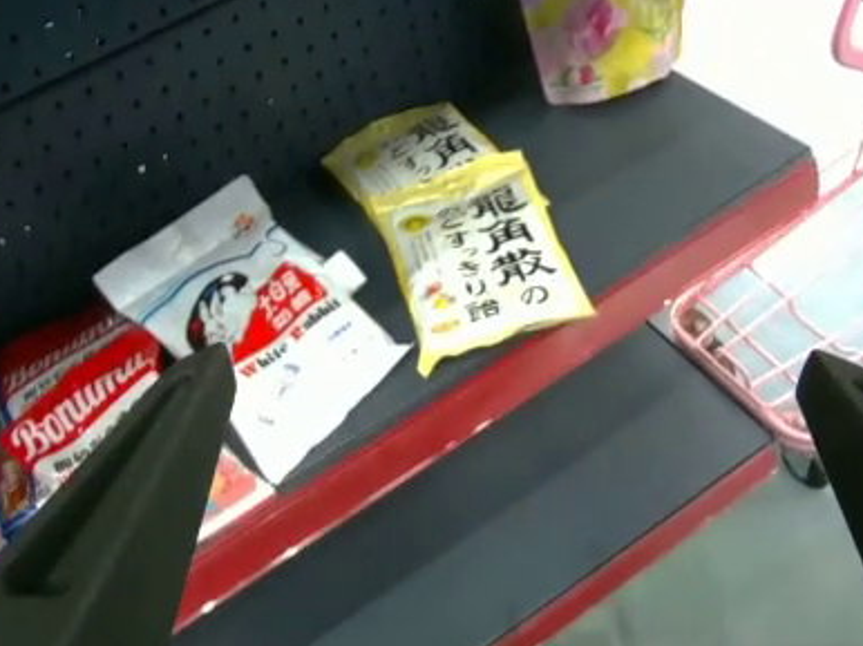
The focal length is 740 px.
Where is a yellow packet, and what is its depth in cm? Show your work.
Location: (490, 285)
Opposite edges: (400, 286), (553, 230)
Apparent size = sqrt((553 - 400)**2 + (286 - 230)**2) = 163 px
True size ~ 12.6 cm
Depth = focal length * true size / apparent size = 740 * 12.6 / 163 = 57.2 cm
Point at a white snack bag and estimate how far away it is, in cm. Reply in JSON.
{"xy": [222, 282], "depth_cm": 56.2}
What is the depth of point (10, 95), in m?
0.526
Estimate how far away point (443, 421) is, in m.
0.545
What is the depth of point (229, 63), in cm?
59.6
